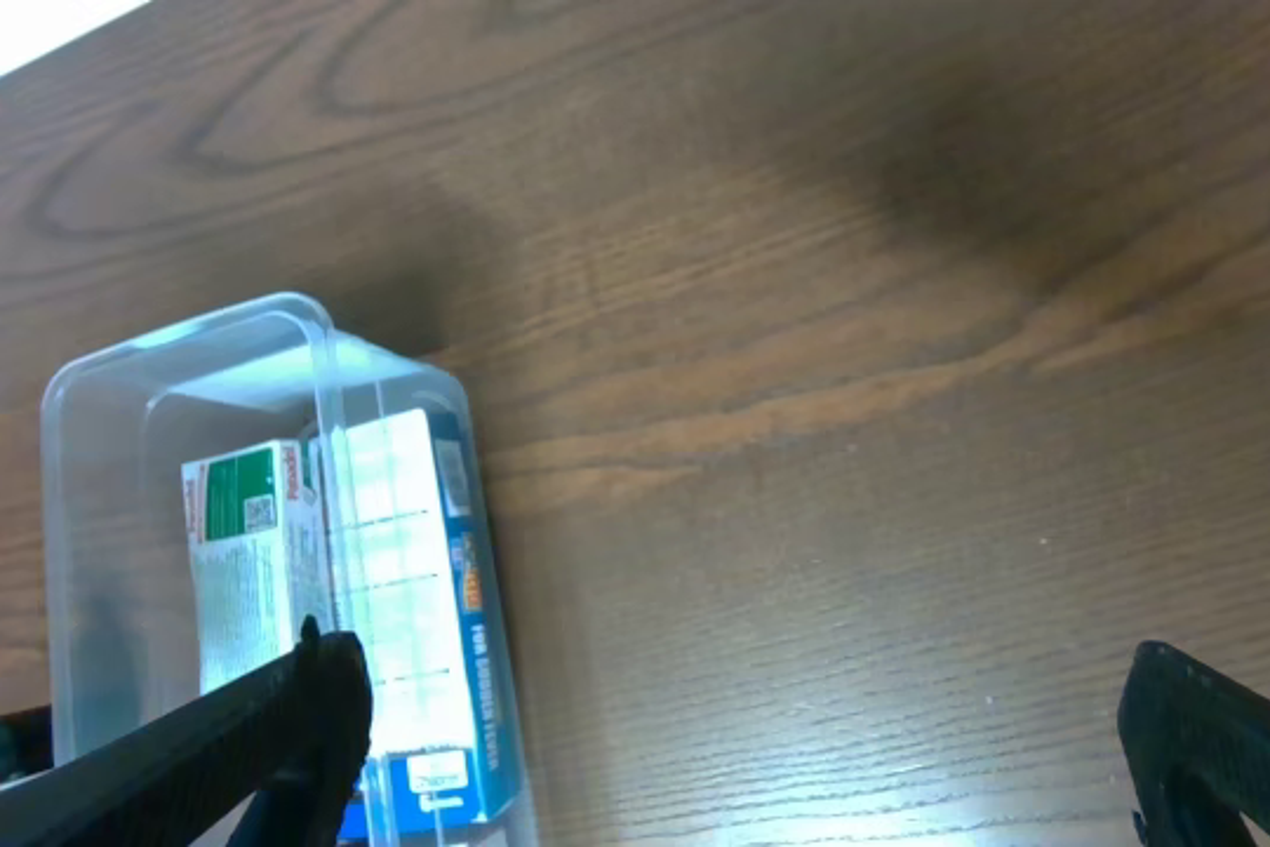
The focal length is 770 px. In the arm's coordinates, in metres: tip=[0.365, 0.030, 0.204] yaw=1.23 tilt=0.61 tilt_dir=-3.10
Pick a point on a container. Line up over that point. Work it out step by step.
Container: pixel (241, 377)
Going straight down, the gripper lands at: (885, 580)
Offset right in the image ≈ -0.236 m
Offset up in the image ≈ 0.076 m
Image right, in the arm's axes = (cos(yaw), sin(yaw)) = (cos(1.23), sin(1.23)) = (0.334, 0.942)
Image up, in the arm's axes = (-sin(yaw), cos(yaw)) = (-0.942, 0.334)
Move = offset right · image right + offset up · image up = -0.236 · (0.334, 0.942) + 0.076 · (-0.942, 0.334) = (-0.150, -0.197) m
Target = tip + move = (0.365, 0.030) + (-0.150, -0.197) = (0.215, -0.167) m
Distance to move = √((-0.150)² + (-0.197)²) = 0.248 m
Lined up to begin with (within 0.02 m)? 0.248 ≥ 0.02, so no
